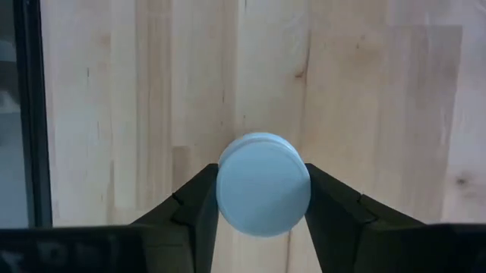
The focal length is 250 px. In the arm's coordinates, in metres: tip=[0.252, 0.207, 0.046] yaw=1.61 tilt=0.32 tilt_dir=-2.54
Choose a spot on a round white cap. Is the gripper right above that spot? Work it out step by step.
Round white cap: at (263, 190)
Spot straight below the gripper: (265, 178)
Error right in the picture: about 0.001 m
Error up in the picture: about 0.001 m
Picture right, in the arm's axes = (cos(yaw), sin(yaw)) = (cos(1.61), sin(1.61)) = (-0.039, 0.999)
Picture up, in the arm's axes = (-sin(yaw), cos(yaw)) = (-0.999, -0.039)
Move = error right * picture right + error up * picture up = 0.001 * (-0.039, 0.999) + 0.001 * (-0.999, -0.039) = (-0.001, 0.001) m
Target = tip + move = (0.252, 0.207) + (-0.001, 0.001) = (0.251, 0.208) m
Distance to move = sqrt((-0.001)^2 + 0.001^2) = 0.001 m
Lined up (within 0.02 m)? 0.001 < 0.02, so yes
